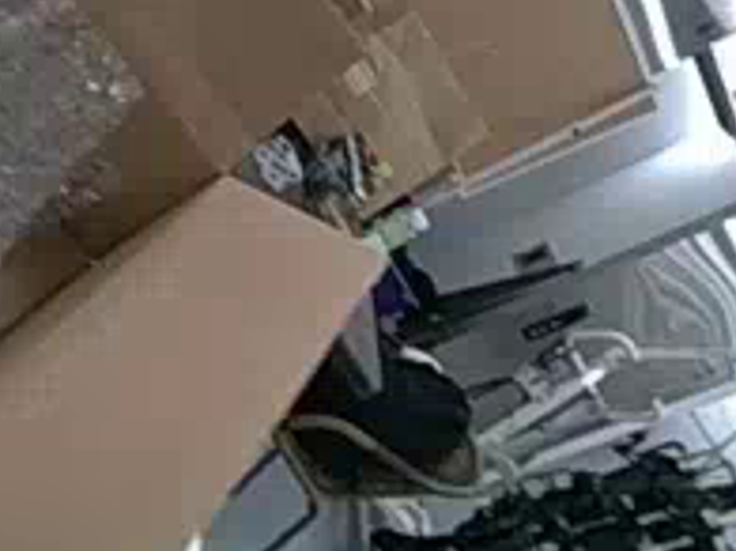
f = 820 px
The point at x=586, y=277 sits 5.14 m from the camera.
The distance from the camera to the point at x=371, y=164 is 1.77 m.
In this image, the depth of the point at x=518, y=326 is roughly 4.83 m.
The point at x=541, y=292 sits 4.97 m from the camera.
Of the pair the point at x=500, y=224 and the point at x=337, y=462, the one farther out is the point at x=500, y=224.
From the point at x=541, y=292 to the point at x=371, y=164 it is 3.35 m.
A string stretched from the point at x=500, y=224 to the point at x=602, y=277 would measure 0.72 m.
The point at x=586, y=277 and the point at x=337, y=462 are 3.52 m apart.
